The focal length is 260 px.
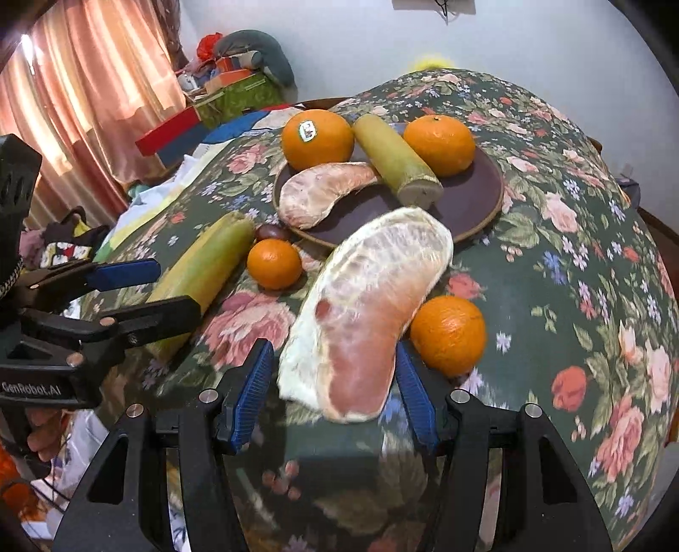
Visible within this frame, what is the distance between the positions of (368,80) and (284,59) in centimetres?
53.9

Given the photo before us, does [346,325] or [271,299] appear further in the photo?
[271,299]

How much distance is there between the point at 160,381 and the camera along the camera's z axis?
0.421 feet

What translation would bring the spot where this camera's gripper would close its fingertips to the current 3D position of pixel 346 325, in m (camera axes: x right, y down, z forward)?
(0.006, -0.018, -0.016)

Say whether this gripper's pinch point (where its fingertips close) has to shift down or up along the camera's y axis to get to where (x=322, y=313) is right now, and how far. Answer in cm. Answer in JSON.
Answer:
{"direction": "up", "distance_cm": 2.2}

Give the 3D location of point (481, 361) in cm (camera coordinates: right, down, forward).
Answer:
(7.3, 3.9, 10.9)

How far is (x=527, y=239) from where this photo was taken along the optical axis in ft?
0.470

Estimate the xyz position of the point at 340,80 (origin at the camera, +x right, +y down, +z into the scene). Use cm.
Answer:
(5.3, -119.7, 122.7)

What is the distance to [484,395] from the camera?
0.326ft

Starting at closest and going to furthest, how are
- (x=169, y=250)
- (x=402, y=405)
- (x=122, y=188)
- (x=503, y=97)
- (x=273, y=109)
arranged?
(x=402, y=405) → (x=169, y=250) → (x=503, y=97) → (x=273, y=109) → (x=122, y=188)

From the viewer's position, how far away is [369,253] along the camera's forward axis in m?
0.121

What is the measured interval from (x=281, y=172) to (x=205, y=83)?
1.636 metres

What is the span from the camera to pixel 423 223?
126mm

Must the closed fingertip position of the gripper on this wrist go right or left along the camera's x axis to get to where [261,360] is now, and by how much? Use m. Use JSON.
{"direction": "left", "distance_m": 0.029}

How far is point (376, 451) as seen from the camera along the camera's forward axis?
9.3 cm

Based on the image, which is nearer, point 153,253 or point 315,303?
point 315,303

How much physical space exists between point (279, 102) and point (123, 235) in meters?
1.602

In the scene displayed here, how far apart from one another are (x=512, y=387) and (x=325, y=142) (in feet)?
0.693

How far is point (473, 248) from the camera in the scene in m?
0.150

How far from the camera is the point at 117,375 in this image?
13.7 centimetres

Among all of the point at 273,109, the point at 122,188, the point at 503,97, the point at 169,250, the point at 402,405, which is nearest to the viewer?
the point at 402,405

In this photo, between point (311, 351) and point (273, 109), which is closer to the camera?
point (311, 351)

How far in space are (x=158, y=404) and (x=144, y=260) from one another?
3.95 inches

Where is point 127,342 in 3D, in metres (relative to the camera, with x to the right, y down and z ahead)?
(-0.081, 0.024, 0.079)

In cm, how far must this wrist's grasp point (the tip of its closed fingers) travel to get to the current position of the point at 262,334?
4.1

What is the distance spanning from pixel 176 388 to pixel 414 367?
12.9 centimetres

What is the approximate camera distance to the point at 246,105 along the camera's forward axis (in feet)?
4.017
